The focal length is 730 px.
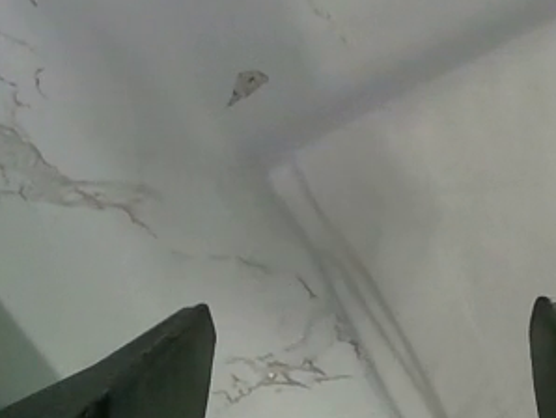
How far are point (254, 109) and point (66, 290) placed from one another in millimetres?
72

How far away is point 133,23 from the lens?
0.183 meters

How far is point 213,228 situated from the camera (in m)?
0.196

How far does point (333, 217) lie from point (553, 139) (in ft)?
0.197

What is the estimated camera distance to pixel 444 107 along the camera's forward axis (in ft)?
0.592

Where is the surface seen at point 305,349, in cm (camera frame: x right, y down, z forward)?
(0.8, 3.9, 20.4)

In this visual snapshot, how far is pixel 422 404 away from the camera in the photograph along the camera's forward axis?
205 millimetres

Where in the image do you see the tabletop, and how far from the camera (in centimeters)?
(49,2), 18.4 centimeters

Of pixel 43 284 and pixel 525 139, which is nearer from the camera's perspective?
pixel 525 139

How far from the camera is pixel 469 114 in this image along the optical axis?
0.180 metres

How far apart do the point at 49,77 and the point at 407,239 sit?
9.9 centimetres

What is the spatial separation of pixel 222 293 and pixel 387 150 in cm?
5.9

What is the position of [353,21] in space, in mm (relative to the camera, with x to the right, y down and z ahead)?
(18, -45, 177)

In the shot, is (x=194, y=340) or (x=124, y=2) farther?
(x=124, y=2)

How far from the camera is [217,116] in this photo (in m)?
0.188

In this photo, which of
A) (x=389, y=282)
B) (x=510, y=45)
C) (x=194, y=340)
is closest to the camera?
(x=194, y=340)

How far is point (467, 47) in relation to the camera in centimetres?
17.6

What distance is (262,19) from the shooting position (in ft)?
0.589
